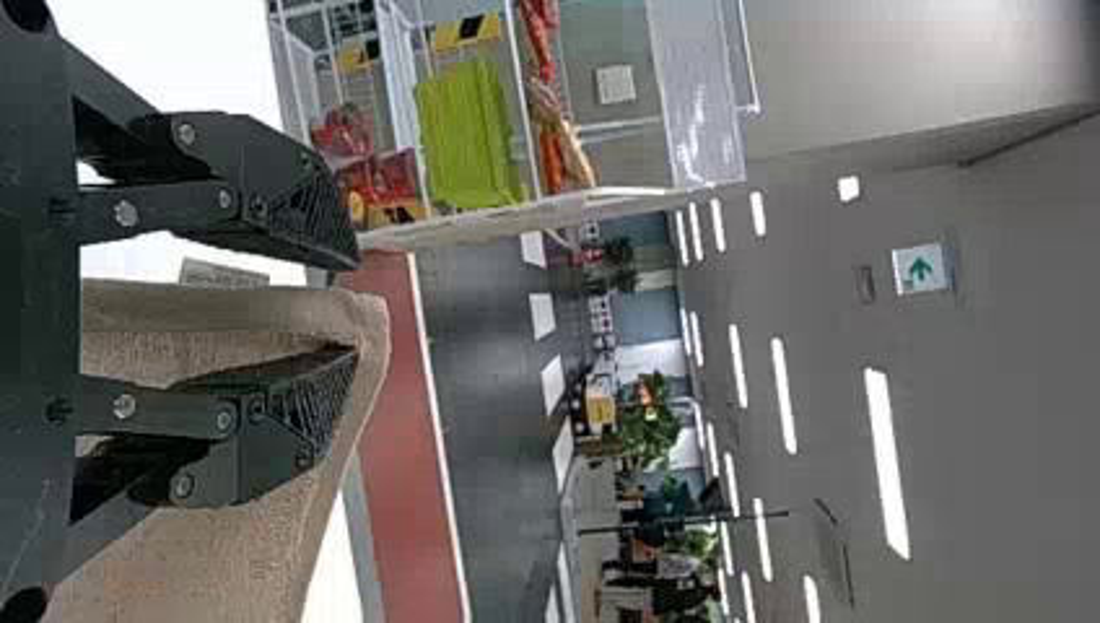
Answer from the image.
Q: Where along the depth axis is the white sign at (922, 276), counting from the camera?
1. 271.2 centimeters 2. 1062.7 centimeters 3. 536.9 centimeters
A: 1.
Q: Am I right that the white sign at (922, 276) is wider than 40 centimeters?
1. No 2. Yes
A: 1.
